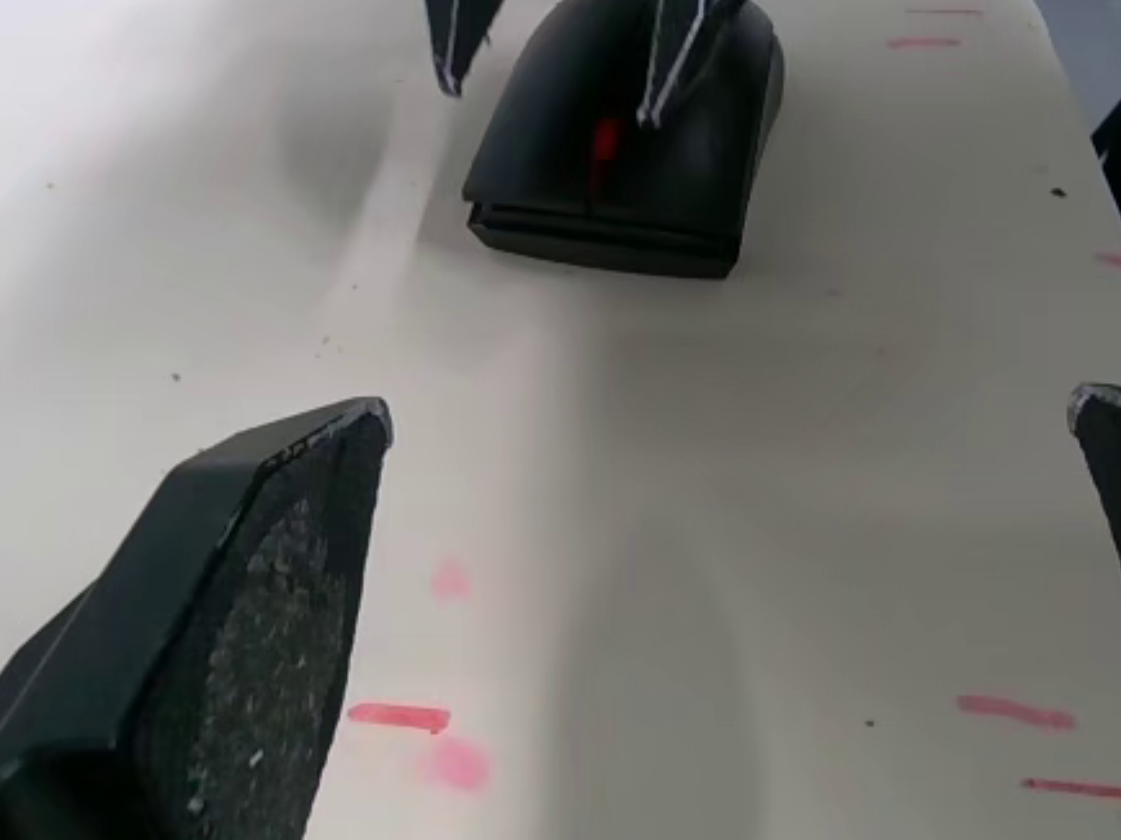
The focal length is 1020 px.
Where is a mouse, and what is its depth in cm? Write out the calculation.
Pixel: (575, 184)
Endpoints: (503, 92), (759, 161)
Apparent size = √((759 − 503)² + (161 − 92)²) = 265 px
Actual size ≈ 5.7 cm
Depth = focal length × actual size ÷ apparent size = 1020 × 5.7 ÷ 265 = 21.9 cm
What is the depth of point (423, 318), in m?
0.206
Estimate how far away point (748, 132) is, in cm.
21.2
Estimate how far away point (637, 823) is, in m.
0.136
